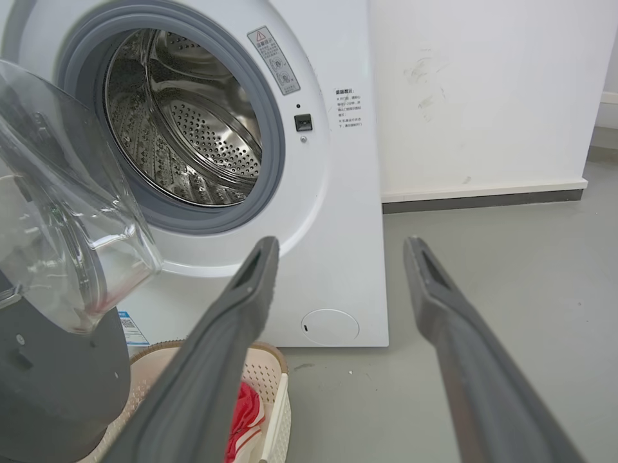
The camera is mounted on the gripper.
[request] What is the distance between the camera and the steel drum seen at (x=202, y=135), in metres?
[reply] 0.881
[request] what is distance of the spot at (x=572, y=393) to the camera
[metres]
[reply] 0.519
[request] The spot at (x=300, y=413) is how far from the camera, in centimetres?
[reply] 59.8
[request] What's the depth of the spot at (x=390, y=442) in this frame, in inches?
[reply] 20.6
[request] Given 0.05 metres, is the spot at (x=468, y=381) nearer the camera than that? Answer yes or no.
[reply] no
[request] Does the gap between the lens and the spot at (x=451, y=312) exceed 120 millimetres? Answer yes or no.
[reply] no
